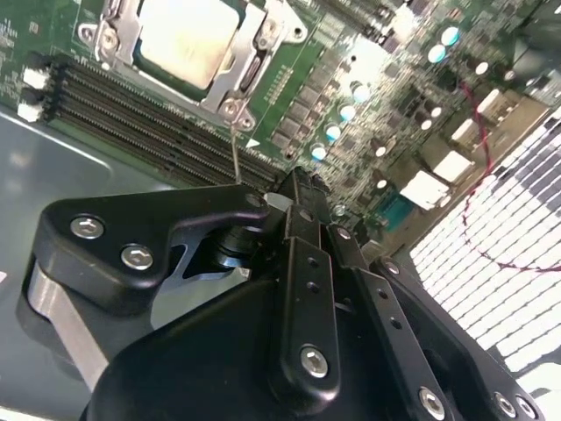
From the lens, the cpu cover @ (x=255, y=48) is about 18 cm away.
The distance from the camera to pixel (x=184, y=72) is 18 cm.
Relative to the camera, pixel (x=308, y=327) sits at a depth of 7 cm.
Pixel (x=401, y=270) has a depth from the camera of 12 cm.
